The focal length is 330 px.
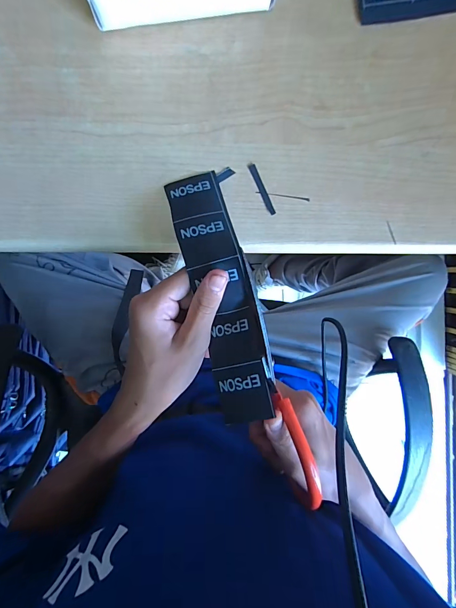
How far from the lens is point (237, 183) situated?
26.6cm

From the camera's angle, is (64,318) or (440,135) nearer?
(440,135)

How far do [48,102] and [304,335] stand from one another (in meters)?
0.428

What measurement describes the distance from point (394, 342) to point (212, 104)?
0.421 m

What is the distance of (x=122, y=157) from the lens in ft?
0.847

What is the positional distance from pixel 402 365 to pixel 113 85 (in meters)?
0.493

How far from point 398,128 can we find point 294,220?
0.378 ft

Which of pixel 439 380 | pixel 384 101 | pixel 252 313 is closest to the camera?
pixel 252 313

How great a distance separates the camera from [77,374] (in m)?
0.504

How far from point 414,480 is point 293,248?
1.361 ft

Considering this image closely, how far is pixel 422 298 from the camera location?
0.556 metres

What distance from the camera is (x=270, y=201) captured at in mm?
269

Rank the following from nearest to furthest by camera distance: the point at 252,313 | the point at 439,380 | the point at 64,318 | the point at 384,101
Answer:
the point at 252,313, the point at 384,101, the point at 64,318, the point at 439,380

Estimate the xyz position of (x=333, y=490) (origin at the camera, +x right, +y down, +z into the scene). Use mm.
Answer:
(86, 152, 277)

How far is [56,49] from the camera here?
0.800 ft

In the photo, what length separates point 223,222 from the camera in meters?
0.245

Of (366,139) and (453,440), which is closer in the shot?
(366,139)

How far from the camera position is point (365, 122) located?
268 millimetres

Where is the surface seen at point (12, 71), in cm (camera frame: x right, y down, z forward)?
(-16.7, -18.0, 24.4)

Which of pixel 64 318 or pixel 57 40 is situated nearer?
pixel 57 40

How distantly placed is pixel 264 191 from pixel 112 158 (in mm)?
126

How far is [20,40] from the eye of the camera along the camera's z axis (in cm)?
24.1

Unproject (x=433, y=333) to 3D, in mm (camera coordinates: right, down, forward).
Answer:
(653, 91, 1062)
